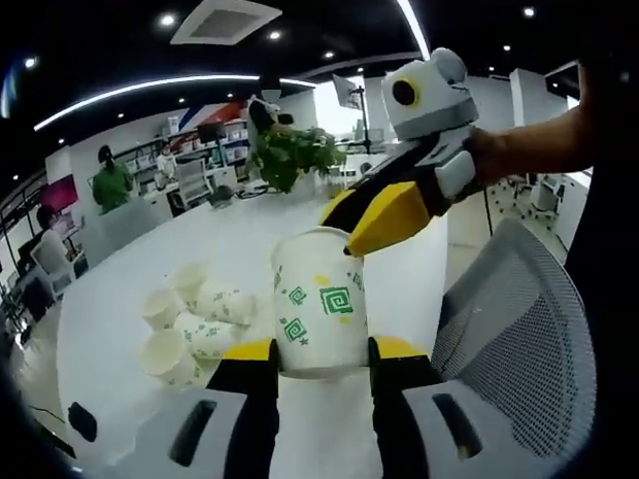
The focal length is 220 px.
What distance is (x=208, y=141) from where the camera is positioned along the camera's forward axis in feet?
11.343

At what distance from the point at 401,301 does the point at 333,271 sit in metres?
0.267

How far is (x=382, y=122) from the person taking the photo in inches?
196.78

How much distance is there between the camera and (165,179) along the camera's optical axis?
10.246 feet

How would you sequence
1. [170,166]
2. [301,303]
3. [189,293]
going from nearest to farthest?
[301,303] → [189,293] → [170,166]

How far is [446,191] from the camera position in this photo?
0.375 ft

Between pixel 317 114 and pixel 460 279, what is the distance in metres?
6.293

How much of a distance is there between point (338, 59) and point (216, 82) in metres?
3.055

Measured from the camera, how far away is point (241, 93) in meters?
4.970

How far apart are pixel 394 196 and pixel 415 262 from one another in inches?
13.95

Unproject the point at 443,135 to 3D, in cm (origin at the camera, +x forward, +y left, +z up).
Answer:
(13.6, -9.8, 8.1)

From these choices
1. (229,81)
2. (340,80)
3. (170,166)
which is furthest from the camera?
(229,81)

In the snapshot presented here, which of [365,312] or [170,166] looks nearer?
[365,312]

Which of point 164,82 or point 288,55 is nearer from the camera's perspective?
point 164,82

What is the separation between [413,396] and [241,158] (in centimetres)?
638.6

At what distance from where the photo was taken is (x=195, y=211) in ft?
3.372

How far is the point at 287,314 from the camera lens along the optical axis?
0.356 ft

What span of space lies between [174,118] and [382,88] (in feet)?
19.677

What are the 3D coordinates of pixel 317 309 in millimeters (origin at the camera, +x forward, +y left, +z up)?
(103, 1, -35)

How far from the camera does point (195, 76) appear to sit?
2645 mm

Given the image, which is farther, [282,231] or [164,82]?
[164,82]

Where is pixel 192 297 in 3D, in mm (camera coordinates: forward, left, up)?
(316, 216, -99)

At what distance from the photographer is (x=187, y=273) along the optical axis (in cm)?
33.9
